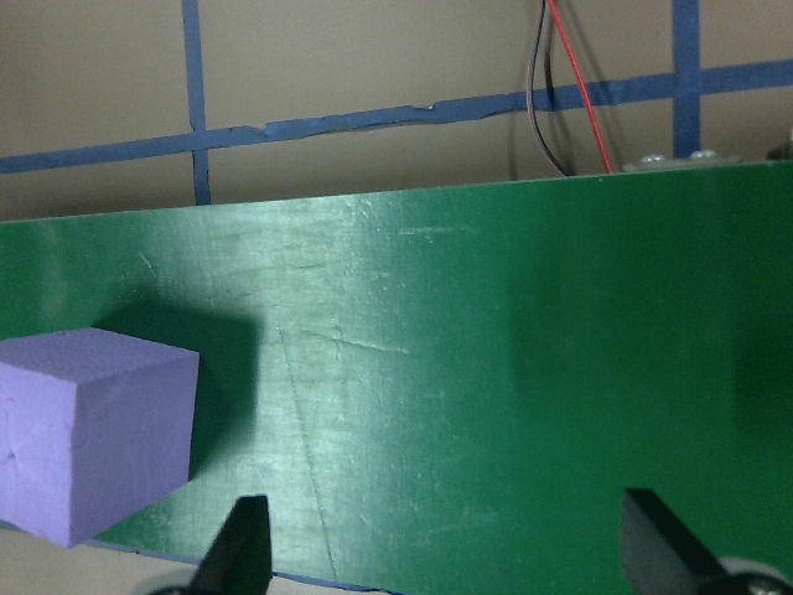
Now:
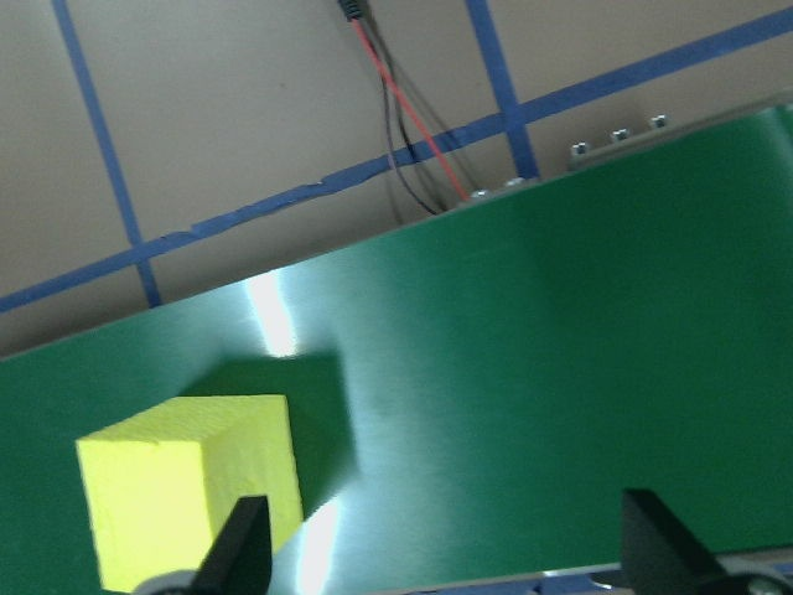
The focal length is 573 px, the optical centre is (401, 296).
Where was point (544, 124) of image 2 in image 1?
[723, 100]
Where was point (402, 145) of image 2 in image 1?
[541, 86]
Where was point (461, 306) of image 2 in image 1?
[594, 290]
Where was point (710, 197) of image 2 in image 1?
out of view
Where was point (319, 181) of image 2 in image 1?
[429, 106]
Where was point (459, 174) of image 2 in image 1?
[602, 135]
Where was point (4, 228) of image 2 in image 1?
[52, 77]
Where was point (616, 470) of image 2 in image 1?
[732, 531]
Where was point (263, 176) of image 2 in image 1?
[364, 85]
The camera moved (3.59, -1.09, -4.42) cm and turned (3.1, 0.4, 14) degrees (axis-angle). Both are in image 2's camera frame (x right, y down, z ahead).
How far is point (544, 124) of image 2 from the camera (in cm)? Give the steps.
Match in image 1: (723, 100)
Lens distortion: small
Without the rotation = (723, 100) rotated by (-3.1, -0.4, -14) degrees = (660, 65)
Parallax in x = 660 - 544 = 116 px
Pixels from centre = 660 - 401 = 259 px
Depth = (focal length · move right - pixels from centre · move ahead) / parallax = (573 · 3.59 - 259 · (-4.42)) / 116 = (2057.07 - (-1144.78)) / 116 = 3201.85 / 116 = 27.6 cm
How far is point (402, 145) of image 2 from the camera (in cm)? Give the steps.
Match in image 1: (541, 86)
Lens distortion: small
Without the rotation = (541, 86) rotated by (-3.1, -0.4, -14) degrees = (484, 94)
Parallax in x = 484 - 402 = 82 px
Pixels from centre = 484 - 401 = 83 px
Depth = (focal length · move right - pixels from centre · move ahead) / parallax = (573 · 3.59 - 83 · (-4.42)) / 82 = (2057.07 - (-366.86)) / 82 = 2423.93 / 82 = 29.6 cm
